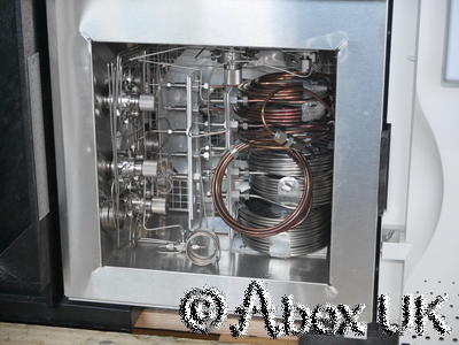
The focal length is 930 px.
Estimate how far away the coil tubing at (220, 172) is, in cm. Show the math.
Edges: (211, 189), (312, 189)
Real size ≈ 11.7 cm
Size in pixels = 312 − 211 = 101 px
Depth = focal length × real size ÷ size in pixels = 930 × 11.7 ÷ 101 = 107.7 cm
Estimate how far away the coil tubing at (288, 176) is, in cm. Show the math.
Edges: (249, 178), (332, 181)
Real size ≈ 10.2 cm
Size in pixels = √((332 − 249)² + (181 − 178)²) = 83 px
Depth = focal length × real size ÷ size in pixels = 930 × 10.2 ÷ 83 = 114.3 cm
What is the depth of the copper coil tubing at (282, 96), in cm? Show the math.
Edges: (233, 104), (331, 104)
Real size ≈ 11.9 cm
Size in pixels = 331 − 233 = 98 px
Depth = focal length × real size ÷ size in pixels = 930 × 11.9 ÷ 98 = 112.9 cm
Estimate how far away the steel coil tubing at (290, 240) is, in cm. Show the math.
Edges: (237, 217), (330, 225)
Real size ≈ 11.7 cm
Size in pixels = √((330 − 237)² + (225 − 217)²) = 93 px
Depth = focal length × real size ÷ size in pixels = 930 × 11.7 ÷ 93 = 117.0 cm
